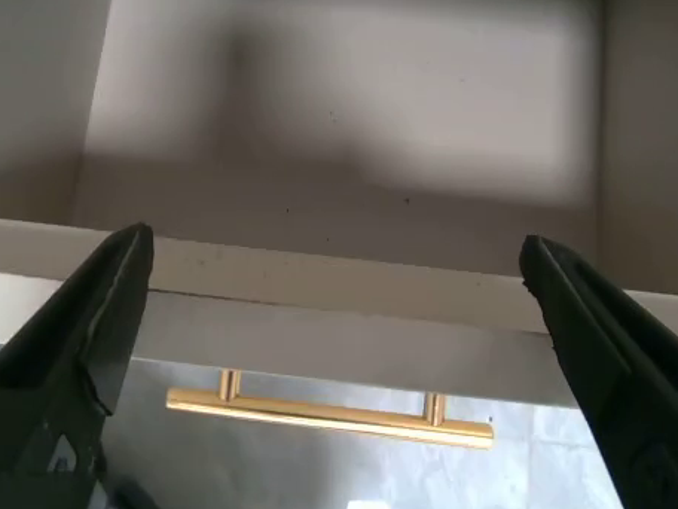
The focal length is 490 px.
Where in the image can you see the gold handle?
(330,413)

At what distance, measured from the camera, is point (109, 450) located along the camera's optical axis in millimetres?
587

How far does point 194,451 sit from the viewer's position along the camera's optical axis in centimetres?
59.5

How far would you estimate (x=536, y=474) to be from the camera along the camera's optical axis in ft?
2.000

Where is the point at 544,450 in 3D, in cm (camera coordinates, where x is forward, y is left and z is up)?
(61.7, -25.3, -24.2)

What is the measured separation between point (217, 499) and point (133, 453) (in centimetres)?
12.1

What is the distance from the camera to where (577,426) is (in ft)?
2.054

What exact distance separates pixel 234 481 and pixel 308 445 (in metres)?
0.103

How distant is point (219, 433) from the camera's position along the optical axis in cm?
59.9

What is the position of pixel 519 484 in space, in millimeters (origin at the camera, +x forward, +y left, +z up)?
(606, -219, -280)

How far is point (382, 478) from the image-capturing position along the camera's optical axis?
0.601m

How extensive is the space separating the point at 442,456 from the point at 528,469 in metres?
0.106

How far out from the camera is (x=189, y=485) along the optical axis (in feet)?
1.939

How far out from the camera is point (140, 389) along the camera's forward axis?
23.55 inches
